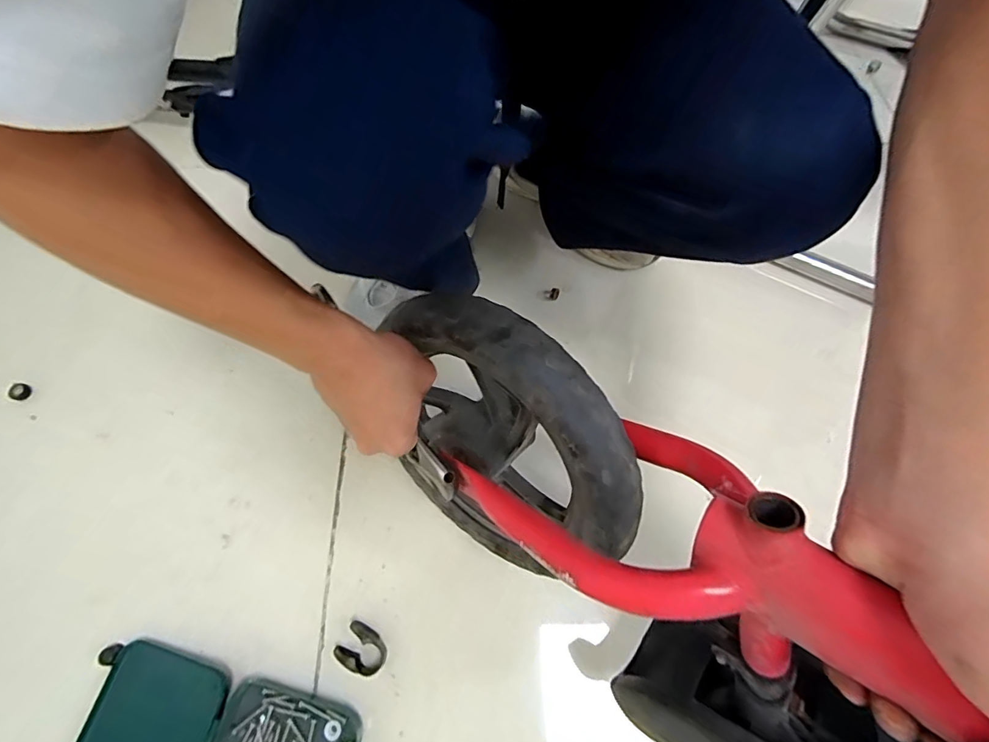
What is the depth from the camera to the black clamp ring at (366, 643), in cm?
44.8
